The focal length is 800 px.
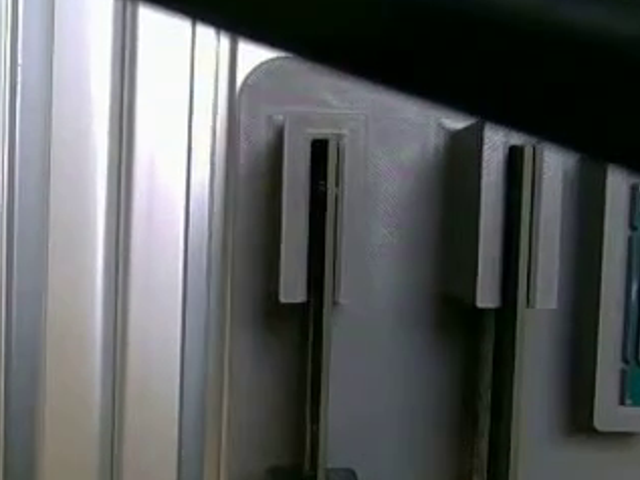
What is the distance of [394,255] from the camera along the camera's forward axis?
0.170 metres

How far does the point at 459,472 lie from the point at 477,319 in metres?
0.033

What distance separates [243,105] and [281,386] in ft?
0.199

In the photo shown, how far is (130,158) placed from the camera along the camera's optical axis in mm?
172

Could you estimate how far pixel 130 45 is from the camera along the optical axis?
0.173 meters

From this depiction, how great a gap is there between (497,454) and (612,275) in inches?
1.68

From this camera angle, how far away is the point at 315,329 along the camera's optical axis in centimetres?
16.4

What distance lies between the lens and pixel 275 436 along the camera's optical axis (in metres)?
0.171

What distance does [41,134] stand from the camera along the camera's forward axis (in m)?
0.170

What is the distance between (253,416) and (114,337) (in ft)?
0.116

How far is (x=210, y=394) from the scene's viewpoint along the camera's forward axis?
173 mm

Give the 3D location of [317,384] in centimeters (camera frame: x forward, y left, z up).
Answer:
(16.6, 0.1, -3.0)

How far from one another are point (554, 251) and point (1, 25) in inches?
4.88

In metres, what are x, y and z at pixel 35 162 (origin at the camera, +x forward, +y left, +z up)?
(0.170, 0.062, 0.017)

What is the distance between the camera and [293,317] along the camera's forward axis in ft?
0.559

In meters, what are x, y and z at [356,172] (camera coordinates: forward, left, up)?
(0.169, -0.007, 0.014)

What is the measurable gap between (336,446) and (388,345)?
0.96 inches

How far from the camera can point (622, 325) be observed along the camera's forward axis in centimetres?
16.3
